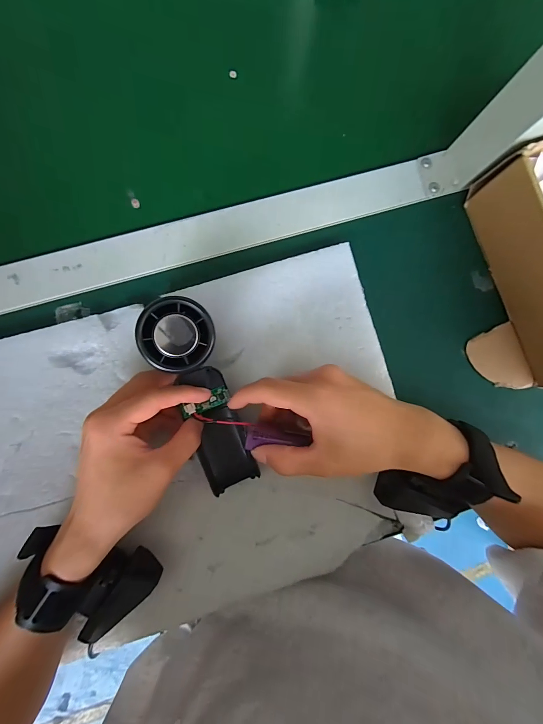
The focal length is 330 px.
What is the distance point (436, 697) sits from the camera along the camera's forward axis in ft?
0.621

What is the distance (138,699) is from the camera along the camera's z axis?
274 mm

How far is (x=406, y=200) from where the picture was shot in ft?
1.043

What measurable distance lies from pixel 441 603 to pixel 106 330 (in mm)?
350

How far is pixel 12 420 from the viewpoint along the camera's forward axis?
0.900 ft

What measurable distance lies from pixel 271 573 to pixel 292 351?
195 mm

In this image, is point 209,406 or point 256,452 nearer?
point 256,452

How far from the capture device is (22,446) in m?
0.277

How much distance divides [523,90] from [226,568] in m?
0.436

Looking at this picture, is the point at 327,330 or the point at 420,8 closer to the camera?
the point at 327,330

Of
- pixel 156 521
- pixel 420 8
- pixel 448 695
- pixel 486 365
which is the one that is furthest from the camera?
pixel 420 8

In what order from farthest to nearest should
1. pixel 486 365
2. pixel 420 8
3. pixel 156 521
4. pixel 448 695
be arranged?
1. pixel 420 8
2. pixel 486 365
3. pixel 156 521
4. pixel 448 695

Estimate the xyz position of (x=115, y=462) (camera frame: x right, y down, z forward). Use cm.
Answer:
(-10.2, 6.6, 21.3)

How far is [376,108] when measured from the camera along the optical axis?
59.6 cm

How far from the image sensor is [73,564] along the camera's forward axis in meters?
0.217

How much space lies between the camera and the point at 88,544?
8.61 inches

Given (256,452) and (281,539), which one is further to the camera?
(281,539)

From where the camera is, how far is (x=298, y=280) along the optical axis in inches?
11.67

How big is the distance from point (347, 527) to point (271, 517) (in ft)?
0.228

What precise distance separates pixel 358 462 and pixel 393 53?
67.3 cm

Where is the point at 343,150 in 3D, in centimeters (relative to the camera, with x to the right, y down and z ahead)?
(14.4, -42.1, 64.8)

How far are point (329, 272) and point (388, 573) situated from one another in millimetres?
289

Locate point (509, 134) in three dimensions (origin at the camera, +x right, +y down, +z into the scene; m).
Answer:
(0.184, -0.177, 0.253)
